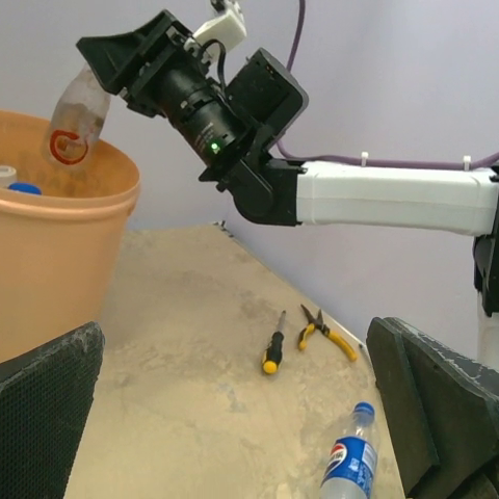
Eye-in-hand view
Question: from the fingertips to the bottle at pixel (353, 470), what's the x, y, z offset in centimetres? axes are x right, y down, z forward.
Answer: (10.7, 22.6, 36.4)

